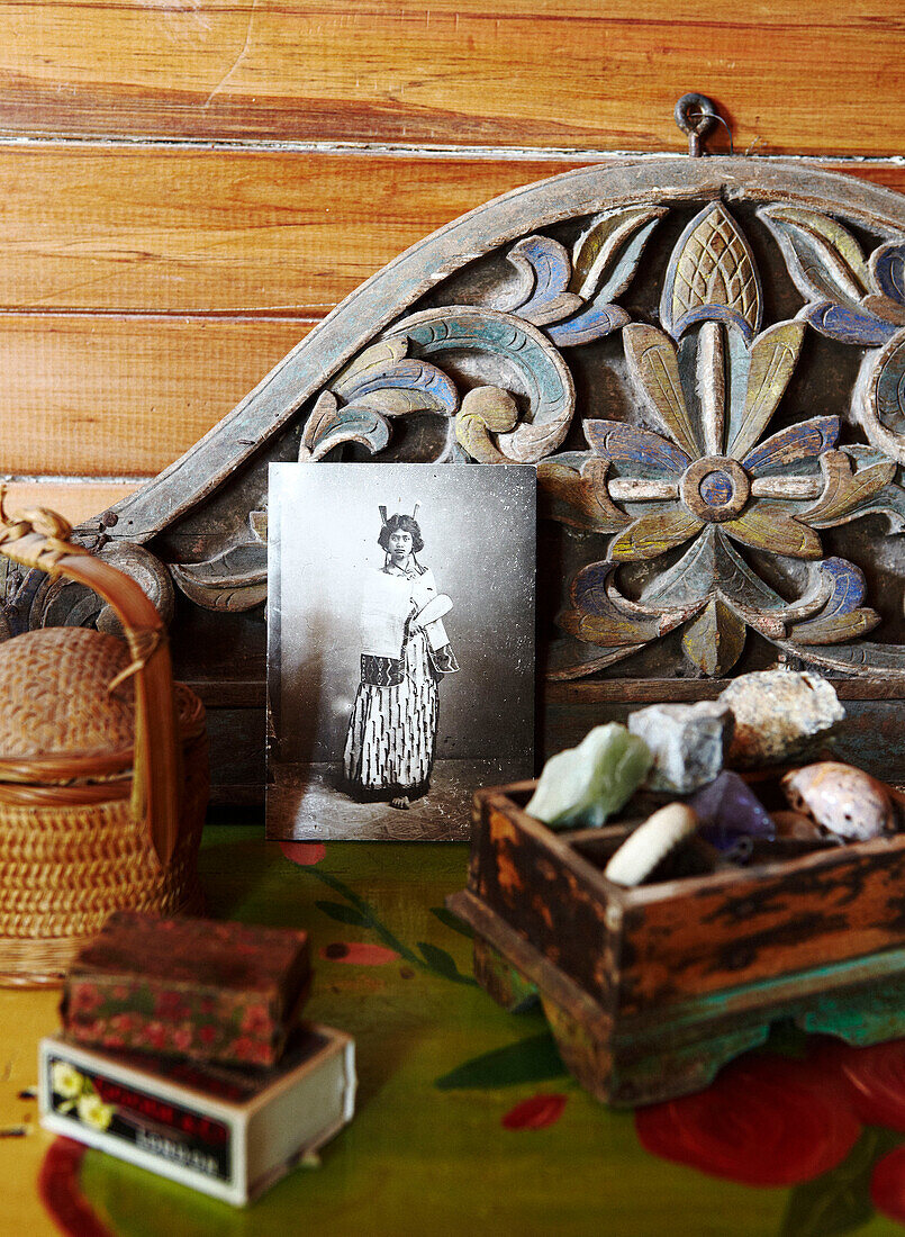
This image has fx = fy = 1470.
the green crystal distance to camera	48.2 centimetres
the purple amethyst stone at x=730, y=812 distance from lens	49.5 centimetres
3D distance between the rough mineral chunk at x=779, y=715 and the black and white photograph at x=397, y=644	16.8 centimetres
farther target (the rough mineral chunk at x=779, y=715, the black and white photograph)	The black and white photograph
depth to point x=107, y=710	50.9 centimetres
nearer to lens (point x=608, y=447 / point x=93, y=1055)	Point x=93, y=1055
